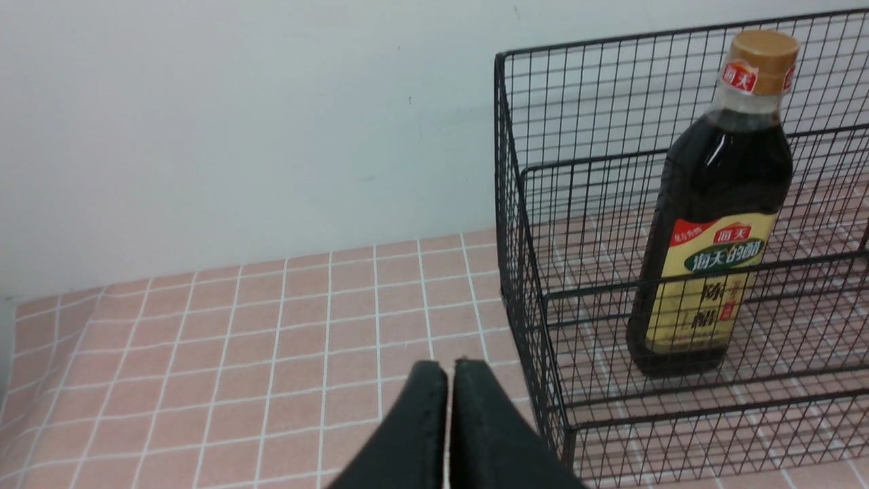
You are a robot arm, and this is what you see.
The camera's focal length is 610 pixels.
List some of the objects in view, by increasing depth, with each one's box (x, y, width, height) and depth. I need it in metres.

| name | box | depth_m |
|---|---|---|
| dark vinegar bottle | [627, 31, 172, 346] | 0.347 |
| black wire basket | [494, 10, 375, 477] | 0.600 |

